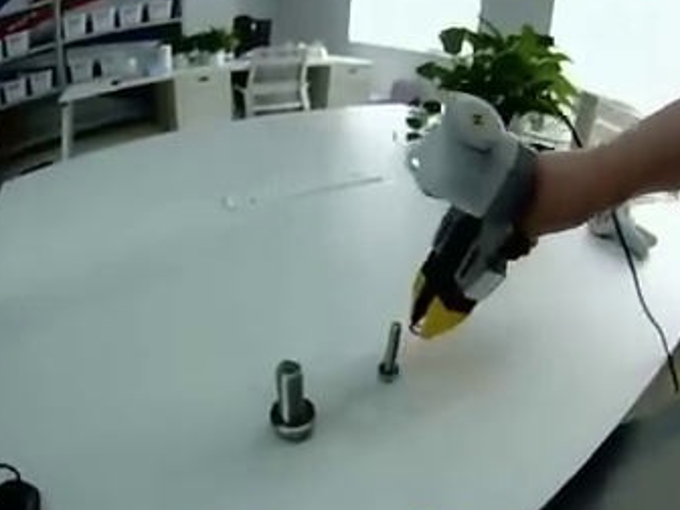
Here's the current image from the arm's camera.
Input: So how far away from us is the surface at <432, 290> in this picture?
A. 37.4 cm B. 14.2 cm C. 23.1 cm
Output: A. 37.4 cm
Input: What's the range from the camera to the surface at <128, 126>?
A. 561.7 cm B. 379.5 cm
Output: B. 379.5 cm
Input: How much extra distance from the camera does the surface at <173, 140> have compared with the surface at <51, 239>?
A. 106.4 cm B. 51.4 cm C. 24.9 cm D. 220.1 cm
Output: B. 51.4 cm
